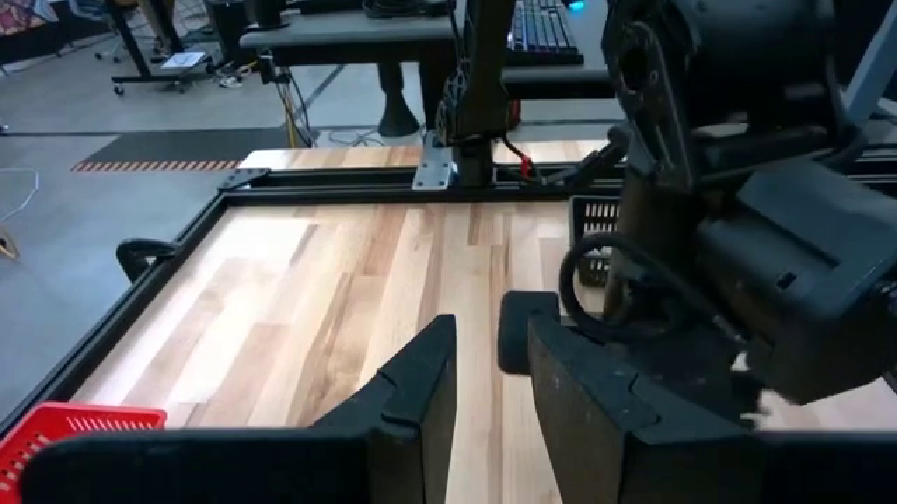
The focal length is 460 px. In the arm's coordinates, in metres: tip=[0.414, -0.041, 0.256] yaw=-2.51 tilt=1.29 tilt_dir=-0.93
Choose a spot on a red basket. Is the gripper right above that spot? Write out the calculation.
Red basket: at (58, 420)
Where the gripper would land: below the picture
Gap right in the picture: about -0.329 m
Gap up in the picture: about 0.130 m
Picture right, in the arm's axes = (cos(yaw), sin(yaw)) = (cos(-2.51), sin(-2.51)) = (-0.807, -0.590)
Picture up, in the arm's axes = (-sin(yaw), cos(yaw)) = (0.590, -0.807)
Move = gap right * picture right + gap up * picture up = -0.329 * (-0.807, -0.590) + 0.130 * (0.590, -0.807) = (0.342, 0.089) m
New position = tip + move = (0.414, -0.041) + (0.342, 0.089) = (0.756, 0.048) m
Length of the move = sqrt(0.342^2 + 0.089^2) = 0.353 m
Lined up (within 0.02 m)? 0.353 >= 0.02, so no
